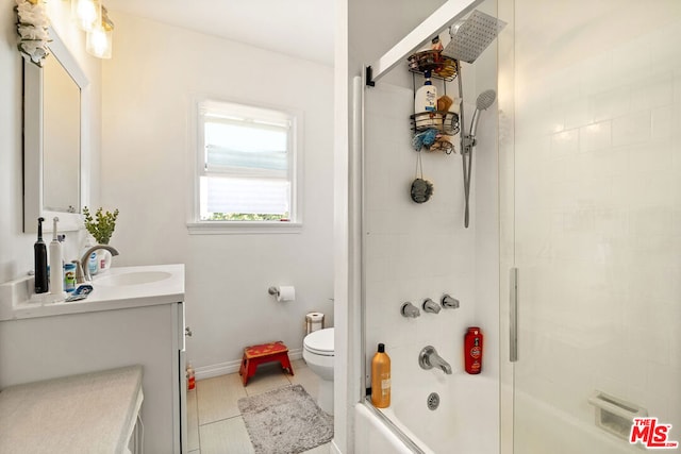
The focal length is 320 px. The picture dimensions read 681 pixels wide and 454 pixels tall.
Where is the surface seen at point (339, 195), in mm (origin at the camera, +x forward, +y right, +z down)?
(1551, -3, -154)

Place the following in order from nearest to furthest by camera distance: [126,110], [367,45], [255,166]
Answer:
[367,45] → [126,110] → [255,166]

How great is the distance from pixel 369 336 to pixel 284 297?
1275 millimetres

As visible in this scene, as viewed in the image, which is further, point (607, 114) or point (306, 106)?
point (306, 106)

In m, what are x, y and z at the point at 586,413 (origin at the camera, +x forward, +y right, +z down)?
(1.23, 0.94, 0.71)

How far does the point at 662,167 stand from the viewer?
1.07 m

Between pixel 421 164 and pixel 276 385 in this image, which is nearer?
pixel 421 164

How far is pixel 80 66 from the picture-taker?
68.3 inches

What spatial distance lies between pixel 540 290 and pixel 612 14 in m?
1.12

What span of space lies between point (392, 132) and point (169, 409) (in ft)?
5.01

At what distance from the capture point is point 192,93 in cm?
239

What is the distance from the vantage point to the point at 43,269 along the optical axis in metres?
1.17

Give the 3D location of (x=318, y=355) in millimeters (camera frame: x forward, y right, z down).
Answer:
(1880, -128, 753)

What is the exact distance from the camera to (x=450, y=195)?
1.70 meters

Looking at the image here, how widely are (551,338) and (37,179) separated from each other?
222 centimetres

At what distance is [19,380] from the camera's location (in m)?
1.08

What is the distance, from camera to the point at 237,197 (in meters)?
2.61

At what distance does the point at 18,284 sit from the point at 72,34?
1407 millimetres

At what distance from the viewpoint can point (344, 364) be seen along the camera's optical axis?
4.88 ft

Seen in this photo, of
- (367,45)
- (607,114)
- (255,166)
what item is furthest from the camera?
(255,166)

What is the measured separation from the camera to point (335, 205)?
1.60 metres

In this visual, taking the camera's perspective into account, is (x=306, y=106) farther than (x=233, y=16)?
Yes

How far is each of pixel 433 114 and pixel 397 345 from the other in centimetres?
110
